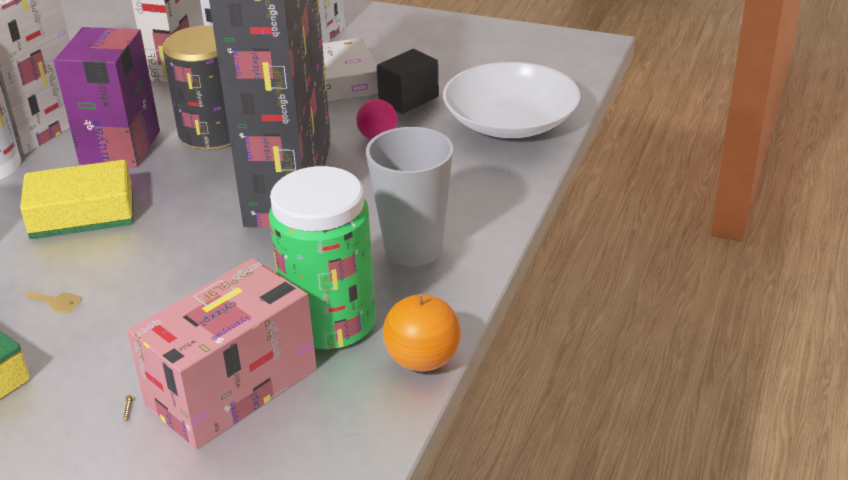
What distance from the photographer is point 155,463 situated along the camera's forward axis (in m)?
0.842

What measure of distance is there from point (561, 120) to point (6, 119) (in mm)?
561

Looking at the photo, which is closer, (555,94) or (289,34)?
(289,34)

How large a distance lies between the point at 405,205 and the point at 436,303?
117 millimetres

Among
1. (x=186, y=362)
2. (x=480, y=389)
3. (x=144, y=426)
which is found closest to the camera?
(x=186, y=362)

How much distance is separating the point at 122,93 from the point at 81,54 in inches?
2.12

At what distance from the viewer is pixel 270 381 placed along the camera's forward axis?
882 mm

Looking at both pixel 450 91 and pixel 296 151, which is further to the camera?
pixel 450 91

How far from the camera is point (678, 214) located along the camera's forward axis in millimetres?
2159

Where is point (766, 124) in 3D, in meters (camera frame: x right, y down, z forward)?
(0.621, -0.210, 2.076)

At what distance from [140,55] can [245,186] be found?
215 millimetres

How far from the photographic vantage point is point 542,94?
124.9 centimetres

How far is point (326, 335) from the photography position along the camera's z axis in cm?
92.2

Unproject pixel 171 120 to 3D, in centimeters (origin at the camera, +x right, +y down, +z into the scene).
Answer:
(-27.5, -13.0, 124.8)

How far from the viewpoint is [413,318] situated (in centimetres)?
88.3

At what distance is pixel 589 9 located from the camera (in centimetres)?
289.0

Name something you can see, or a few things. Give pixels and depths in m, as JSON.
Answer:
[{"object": "cup", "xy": [411, 192], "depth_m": 0.967}, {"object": "jar", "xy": [326, 250], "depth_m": 0.872}]

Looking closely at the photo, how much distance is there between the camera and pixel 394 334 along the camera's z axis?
886 millimetres
